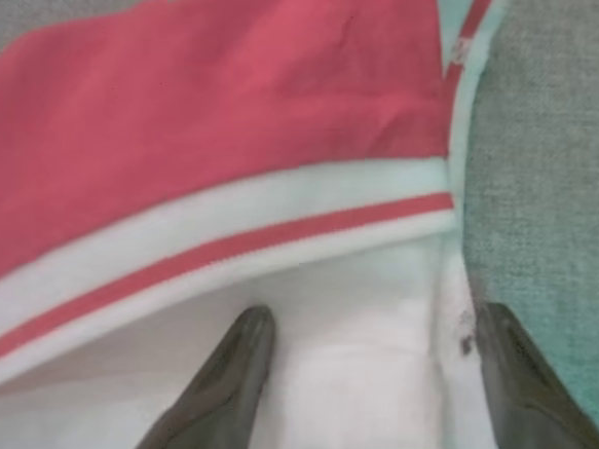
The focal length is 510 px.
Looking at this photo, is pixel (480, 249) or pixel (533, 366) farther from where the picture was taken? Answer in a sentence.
Comparing pixel (480, 249) with pixel (533, 366), the object at greater depth is pixel (480, 249).

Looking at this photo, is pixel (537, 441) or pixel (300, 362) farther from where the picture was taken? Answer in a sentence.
Comparing pixel (537, 441) with pixel (300, 362), the object at greater depth is pixel (300, 362).

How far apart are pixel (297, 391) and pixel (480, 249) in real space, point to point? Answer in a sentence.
The Euclidean distance from pixel (297, 391) to pixel (480, 249) measures 48 mm.

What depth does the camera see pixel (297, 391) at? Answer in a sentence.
Looking through the camera, pixel (297, 391) is about 98 mm away.

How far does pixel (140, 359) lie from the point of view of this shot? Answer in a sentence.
The distance between the lens and pixel (140, 359) is 104 mm.

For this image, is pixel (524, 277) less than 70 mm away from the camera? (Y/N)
N

